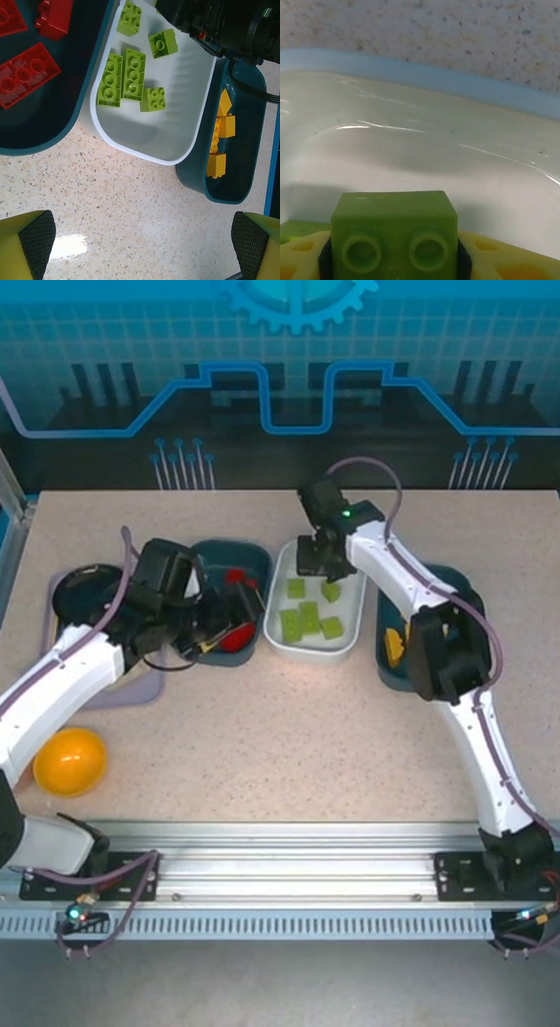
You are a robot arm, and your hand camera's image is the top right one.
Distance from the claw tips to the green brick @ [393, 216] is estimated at 0.020 m.
